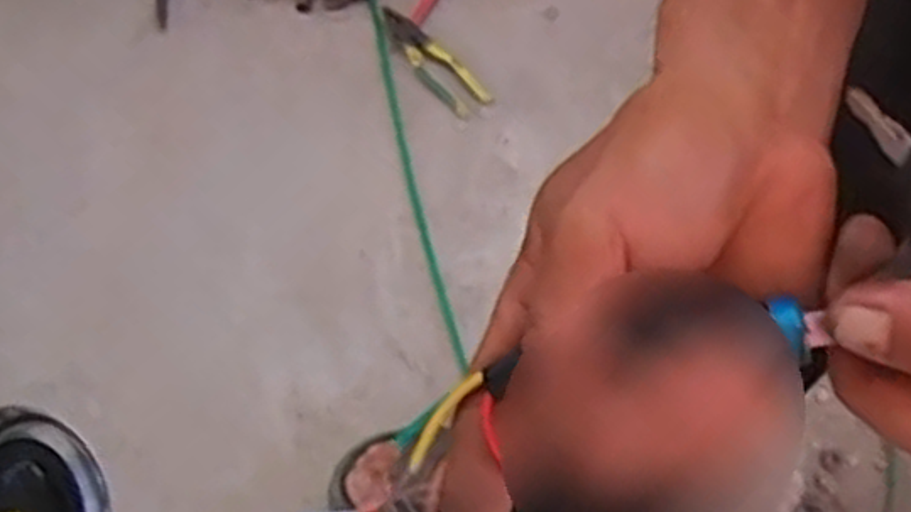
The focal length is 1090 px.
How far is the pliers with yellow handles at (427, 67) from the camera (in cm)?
138.5
